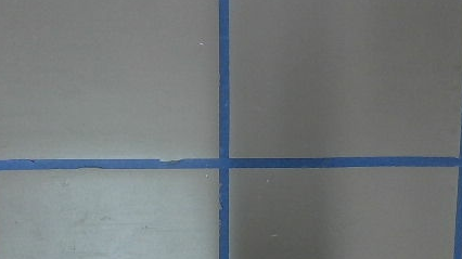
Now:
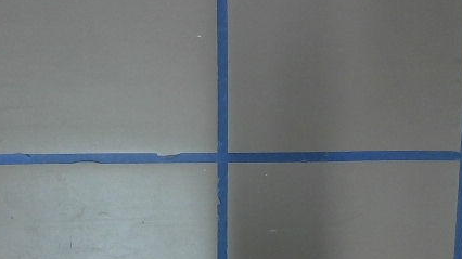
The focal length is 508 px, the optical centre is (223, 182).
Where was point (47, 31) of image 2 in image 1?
[51, 39]
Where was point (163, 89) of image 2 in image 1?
[165, 96]
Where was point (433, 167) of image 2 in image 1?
[432, 173]
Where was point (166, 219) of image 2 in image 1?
[168, 224]
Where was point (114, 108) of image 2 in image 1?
[117, 115]
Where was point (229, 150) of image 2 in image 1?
[230, 155]
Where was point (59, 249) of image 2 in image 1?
[62, 254]
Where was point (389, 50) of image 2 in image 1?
[389, 57]
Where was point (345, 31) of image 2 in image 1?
[345, 39]
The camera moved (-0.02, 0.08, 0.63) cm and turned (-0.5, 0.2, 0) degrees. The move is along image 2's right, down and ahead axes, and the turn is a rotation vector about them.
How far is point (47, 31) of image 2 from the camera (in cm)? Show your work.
Match in image 1: (51, 39)
Lens distortion: small
With the camera's turn undone = (51, 39) rotated by (0.5, -0.2, 0) degrees = (49, 34)
Parallax in y = 34 - 31 = 3 px, too small to triangulate
Depth ~ 47.4 cm
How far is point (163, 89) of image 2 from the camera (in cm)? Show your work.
Match in image 1: (165, 96)
Lens distortion: small
With the camera's turn undone = (165, 96) rotated by (0.5, -0.2, 0) degrees = (163, 91)
Parallax in y = 91 - 89 = 2 px, too small to triangulate
Depth ~ 48.4 cm
